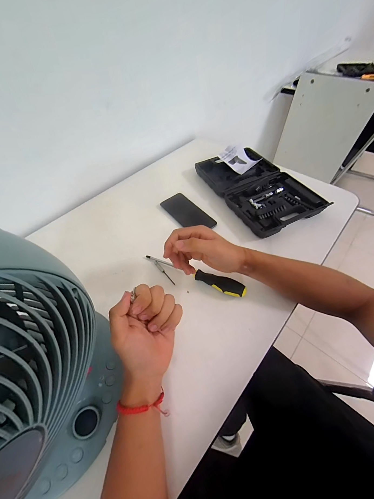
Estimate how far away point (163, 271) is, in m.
0.437
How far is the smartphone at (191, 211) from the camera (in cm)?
54.2
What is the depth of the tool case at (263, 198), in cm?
57.5
